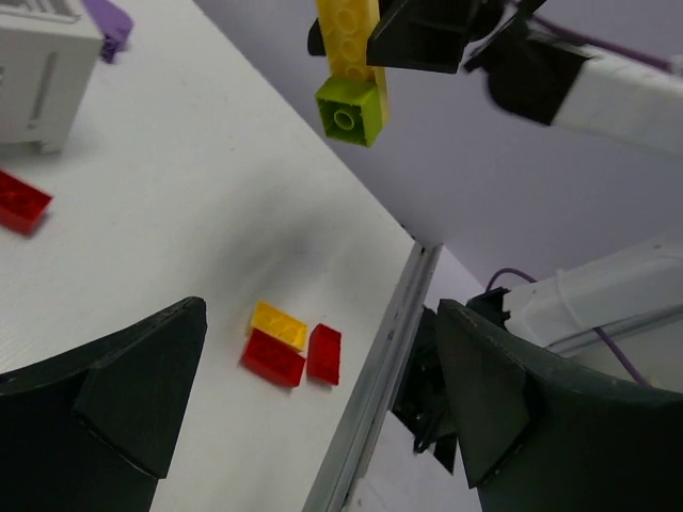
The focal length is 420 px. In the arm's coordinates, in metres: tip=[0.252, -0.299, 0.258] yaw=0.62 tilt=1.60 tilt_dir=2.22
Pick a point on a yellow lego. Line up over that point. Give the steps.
Yellow lego: pixel (347, 37)
Spot straight below the gripper: (106, 462)
Error right in the image ~ -0.015 m, ignoring height (the point only appears right of the landing spot because of the viewpoint)
Error up in the image ~ 0.140 m
Image right, in the arm's axes = (cos(yaw), sin(yaw)) = (cos(0.62), sin(0.62)) = (0.814, 0.581)
Image up, in the arm's axes = (-sin(yaw), cos(yaw)) = (-0.581, 0.814)
Move = error right * image right + error up * image up = -0.015 * (0.814, 0.581) + 0.140 * (-0.581, 0.814) = (-0.094, 0.105) m
Goal = tip + move = (0.252, -0.299) + (-0.094, 0.105) = (0.158, -0.194) m
Length of the move = sqrt((-0.094)**2 + 0.105**2) = 0.141 m
Already lined up (within 0.02 m)? 0.141 >= 0.02, so no
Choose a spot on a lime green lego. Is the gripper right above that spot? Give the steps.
Lime green lego: pixel (350, 110)
Spot straight below the gripper: (106, 462)
Error right in the image ~ 0.007 m
Error up in the image ~ 0.129 m
Image right, in the arm's axes = (cos(yaw), sin(yaw)) = (cos(0.62), sin(0.62)) = (0.814, 0.581)
Image up, in the arm's axes = (-sin(yaw), cos(yaw)) = (-0.581, 0.814)
Move = error right * image right + error up * image up = 0.007 * (0.814, 0.581) + 0.129 * (-0.581, 0.814) = (-0.069, 0.109) m
Goal = tip + move = (0.252, -0.299) + (-0.069, 0.109) = (0.183, -0.190) m
Length of the move = sqrt((-0.069)**2 + 0.109**2) = 0.129 m
Lined up (within 0.02 m)? 0.129 >= 0.02, so no
